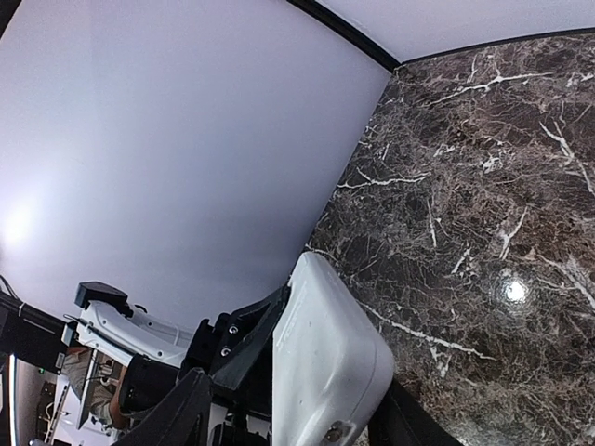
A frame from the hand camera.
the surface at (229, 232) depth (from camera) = 75.1 centimetres
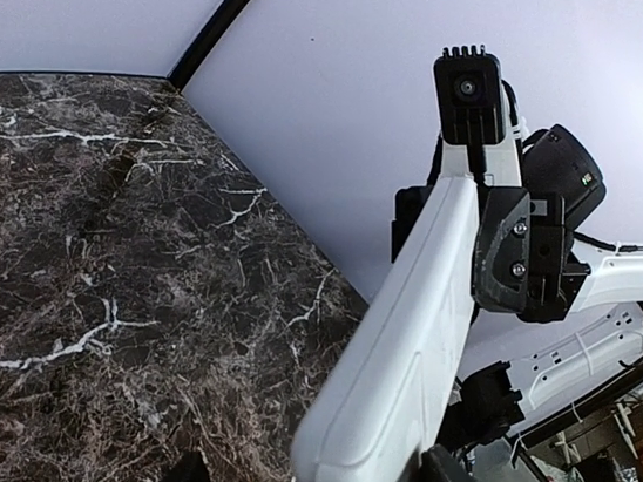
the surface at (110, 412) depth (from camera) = 25.5 centimetres
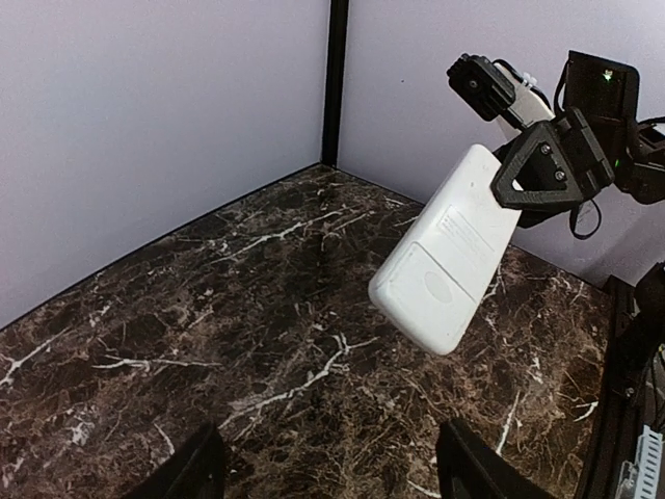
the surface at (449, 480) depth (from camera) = 8.1 centimetres
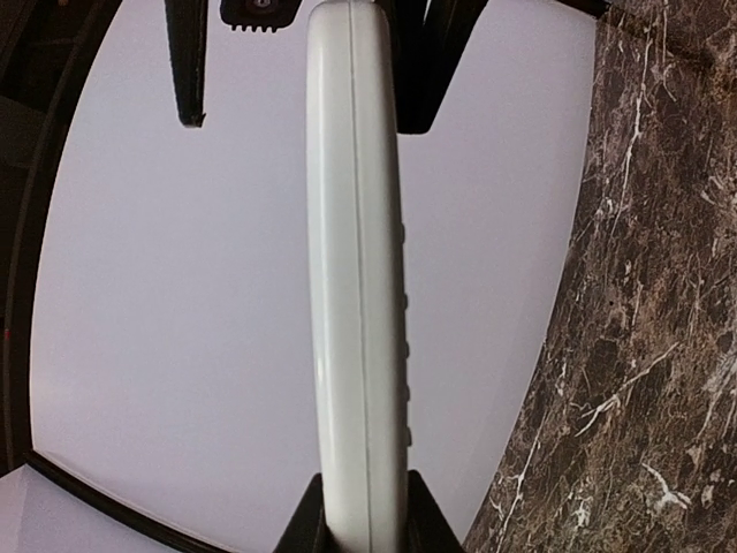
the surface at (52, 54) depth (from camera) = 166.2 centimetres
